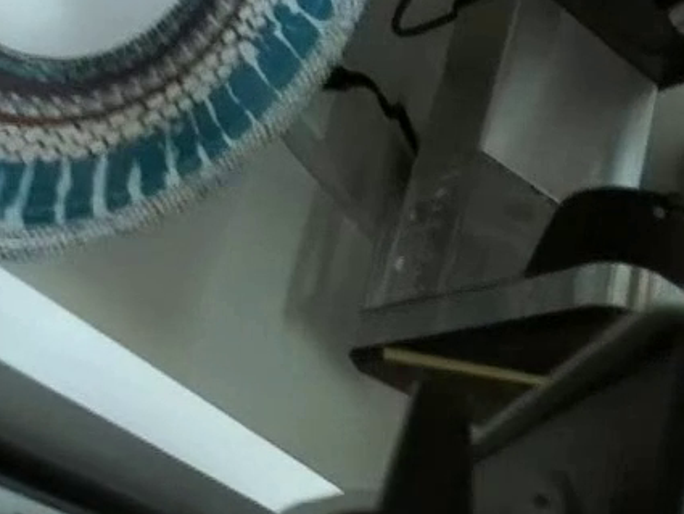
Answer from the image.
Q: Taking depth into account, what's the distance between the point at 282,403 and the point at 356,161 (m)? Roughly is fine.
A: 0.23 meters or so.
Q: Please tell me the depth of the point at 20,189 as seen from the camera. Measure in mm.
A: 736 millimeters from the camera.
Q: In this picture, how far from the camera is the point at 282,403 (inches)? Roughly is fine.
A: About 42 inches from the camera.
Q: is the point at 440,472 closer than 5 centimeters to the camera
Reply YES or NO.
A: NO
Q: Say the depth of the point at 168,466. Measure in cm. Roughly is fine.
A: Close to 34 centimeters.
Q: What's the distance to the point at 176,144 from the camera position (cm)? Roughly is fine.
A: Its depth is about 79 centimeters.
